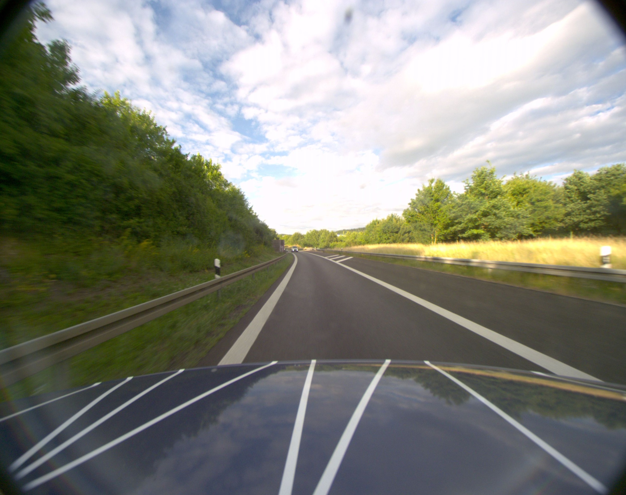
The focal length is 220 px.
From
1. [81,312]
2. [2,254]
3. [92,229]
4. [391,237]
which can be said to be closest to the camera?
[81,312]

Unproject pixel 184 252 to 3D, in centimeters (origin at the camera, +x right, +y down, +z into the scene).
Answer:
(-656, 13, 1110)

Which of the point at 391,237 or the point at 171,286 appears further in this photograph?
the point at 391,237

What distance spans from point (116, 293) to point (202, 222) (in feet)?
28.2

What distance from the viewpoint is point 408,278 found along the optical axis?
1030 centimetres

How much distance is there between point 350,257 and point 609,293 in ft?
79.5

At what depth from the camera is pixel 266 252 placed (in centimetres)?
3154

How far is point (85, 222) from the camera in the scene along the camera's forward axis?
724cm

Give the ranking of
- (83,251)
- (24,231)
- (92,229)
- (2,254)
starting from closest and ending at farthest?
1. (2,254)
2. (24,231)
3. (83,251)
4. (92,229)

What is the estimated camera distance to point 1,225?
522 cm

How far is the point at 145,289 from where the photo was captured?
6.92m

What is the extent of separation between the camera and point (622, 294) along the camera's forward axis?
213 inches

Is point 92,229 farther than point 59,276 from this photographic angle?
Yes

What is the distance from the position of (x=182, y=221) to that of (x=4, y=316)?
842 centimetres

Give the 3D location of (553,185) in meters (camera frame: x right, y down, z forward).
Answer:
(28.84, -7.77, 26.51)

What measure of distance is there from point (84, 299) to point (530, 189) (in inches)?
1438

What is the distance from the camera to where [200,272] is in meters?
10.8

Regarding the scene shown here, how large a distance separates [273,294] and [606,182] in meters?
38.7

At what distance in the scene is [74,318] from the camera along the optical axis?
178 inches

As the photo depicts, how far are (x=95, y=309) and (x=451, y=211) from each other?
30.0 meters

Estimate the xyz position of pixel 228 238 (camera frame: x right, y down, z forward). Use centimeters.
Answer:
(-713, -93, 1822)

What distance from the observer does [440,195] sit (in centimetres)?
2552

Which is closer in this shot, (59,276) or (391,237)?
(59,276)
